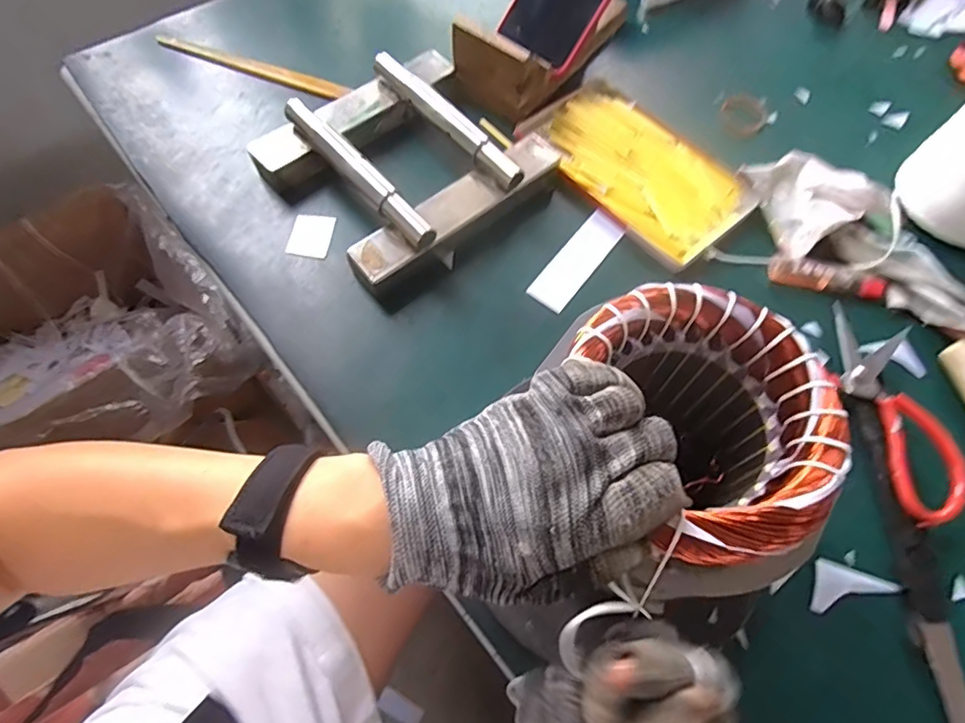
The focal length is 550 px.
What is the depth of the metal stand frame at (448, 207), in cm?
46.3
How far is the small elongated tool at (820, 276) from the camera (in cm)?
44.7
